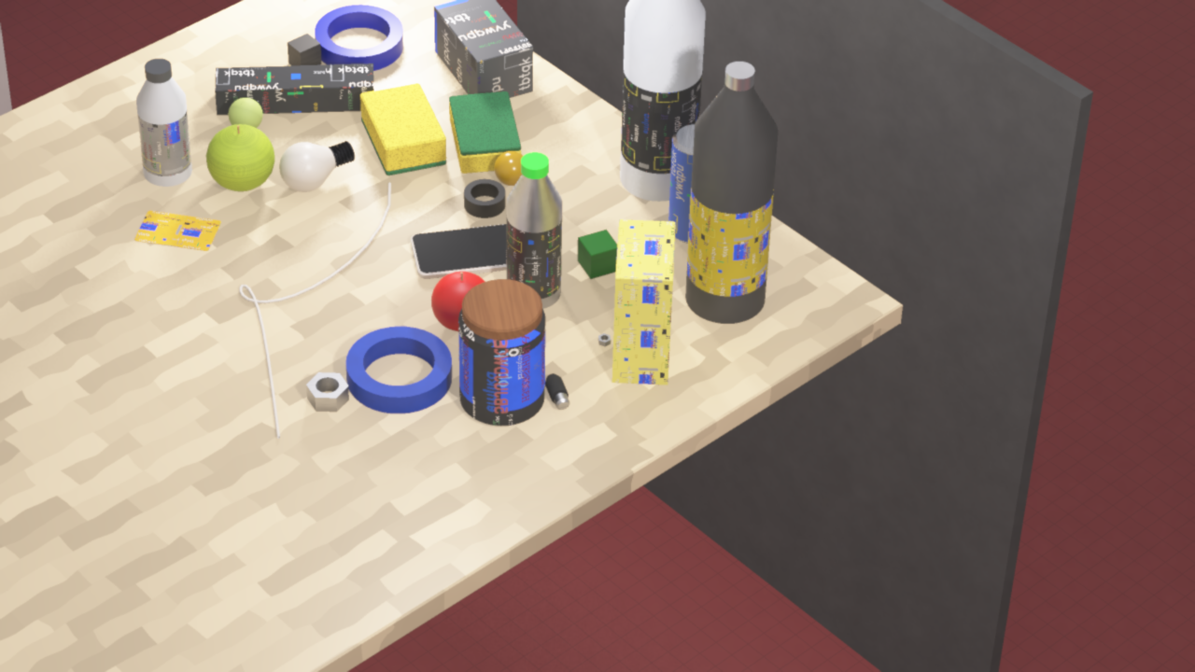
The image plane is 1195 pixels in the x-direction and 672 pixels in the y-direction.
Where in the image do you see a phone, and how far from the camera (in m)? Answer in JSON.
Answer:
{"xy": [460, 251], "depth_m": 3.361}

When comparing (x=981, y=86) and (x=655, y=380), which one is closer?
(x=655, y=380)

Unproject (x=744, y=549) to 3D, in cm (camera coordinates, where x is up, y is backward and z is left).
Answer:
(-30.3, -429.4, -20.9)

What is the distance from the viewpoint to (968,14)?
17.475ft

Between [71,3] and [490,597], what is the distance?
1.606 meters

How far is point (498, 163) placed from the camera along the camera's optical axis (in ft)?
11.293

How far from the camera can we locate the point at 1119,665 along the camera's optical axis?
418.4 centimetres

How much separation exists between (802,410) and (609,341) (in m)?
0.817

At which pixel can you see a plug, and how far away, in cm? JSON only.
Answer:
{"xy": [557, 391], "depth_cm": 317.9}

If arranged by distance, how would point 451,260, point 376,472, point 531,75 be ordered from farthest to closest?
point 531,75, point 451,260, point 376,472

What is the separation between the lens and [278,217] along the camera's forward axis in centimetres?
341.2

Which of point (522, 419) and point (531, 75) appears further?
point (531, 75)

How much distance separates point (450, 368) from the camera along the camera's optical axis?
10.479 feet

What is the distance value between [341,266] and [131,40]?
6.512 ft

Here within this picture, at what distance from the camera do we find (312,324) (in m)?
3.277

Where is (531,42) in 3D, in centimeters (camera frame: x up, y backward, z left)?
(40.1, -412.6, 9.0)

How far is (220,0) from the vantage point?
5310 mm

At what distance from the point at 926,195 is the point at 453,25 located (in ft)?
1.971

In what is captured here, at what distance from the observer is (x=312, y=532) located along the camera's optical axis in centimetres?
304.3
